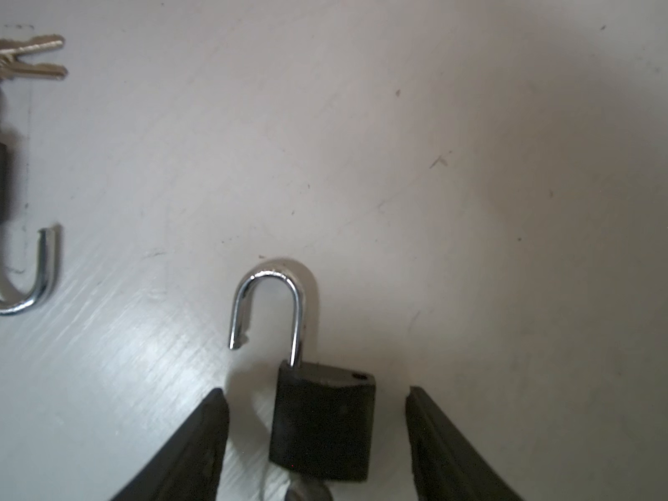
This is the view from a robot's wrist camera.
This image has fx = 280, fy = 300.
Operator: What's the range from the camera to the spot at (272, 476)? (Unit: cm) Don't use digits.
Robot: Ten centimetres
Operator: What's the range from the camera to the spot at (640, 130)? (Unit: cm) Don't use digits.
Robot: Eleven centimetres
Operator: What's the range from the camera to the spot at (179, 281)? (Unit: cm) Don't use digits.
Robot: Ten centimetres
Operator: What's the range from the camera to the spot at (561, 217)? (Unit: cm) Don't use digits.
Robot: Eleven centimetres
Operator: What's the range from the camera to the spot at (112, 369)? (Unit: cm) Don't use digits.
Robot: Ten centimetres
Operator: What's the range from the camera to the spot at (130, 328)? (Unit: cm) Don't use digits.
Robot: Ten centimetres
